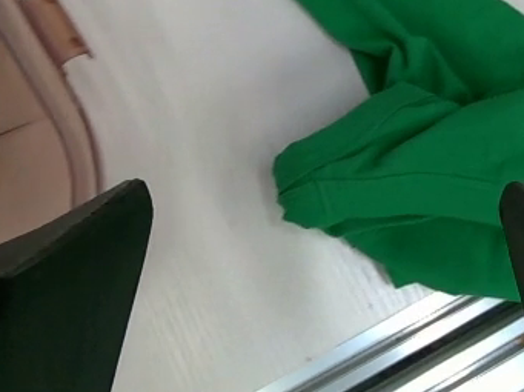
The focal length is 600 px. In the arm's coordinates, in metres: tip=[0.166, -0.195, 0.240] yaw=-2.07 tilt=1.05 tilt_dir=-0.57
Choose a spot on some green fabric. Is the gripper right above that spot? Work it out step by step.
Green fabric: pixel (484, 102)
Where the gripper would land: (294, 218)
Error right in the image ≈ 0.107 m
Error up in the image ≈ 0.067 m
Image right, in the arm's axes = (cos(yaw), sin(yaw)) = (cos(-2.07), sin(-2.07)) = (-0.479, -0.878)
Image up, in the arm's axes = (-sin(yaw), cos(yaw)) = (0.878, -0.479)
Move = error right · image right + error up · image up = 0.107 · (-0.479, -0.878) + 0.067 · (0.878, -0.479) = (0.008, -0.126) m
New position = tip + move = (0.166, -0.195) + (0.008, -0.126) = (0.174, -0.321) m
Length of the move = √(0.008² + (-0.126)²) = 0.126 m
Lined up (within 0.02 m)? 0.126 ≥ 0.02, so no
